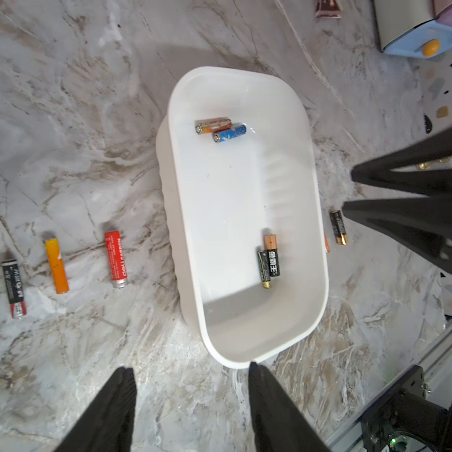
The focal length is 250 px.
How far forward along the approach axis does the orange battery at x=52, y=245 sit relative to the gripper's fingertips? In cm, please. Just the number.
=> 12.0
How far laterally do the gripper fingers have to travel to be aligned with the red battery at x=113, y=240? In cm, please.
=> 7.1 to the left
Relative to my fingertips, how far to the side is the orange battery at x=52, y=245? In cm, please.
=> 11.5 to the left
How far must the end effector move forward until its tips are level with the red battery at x=113, y=240? In cm, please. Just the number.
=> 13.7
Estimate the gripper-frame move that brings the fingertips to the orange-and-silver battery at x=206, y=126. In cm, please.
=> 1.4 to the right, 6.2 up and 23.8 forward
Estimate the left/right move needed to align the gripper with the blue battery at x=228, y=134. In cm, please.
=> 4.1 to the right
What distance along the pointing axis separates the jaws from the blue battery at x=228, y=134? In cm, please. Just the number.
=> 24.5
